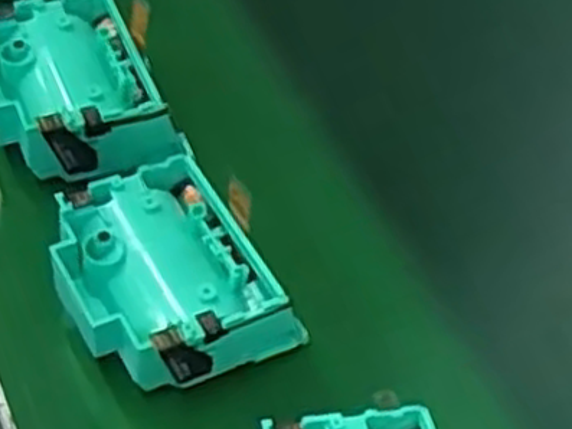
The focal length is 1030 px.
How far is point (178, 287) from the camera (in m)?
0.35
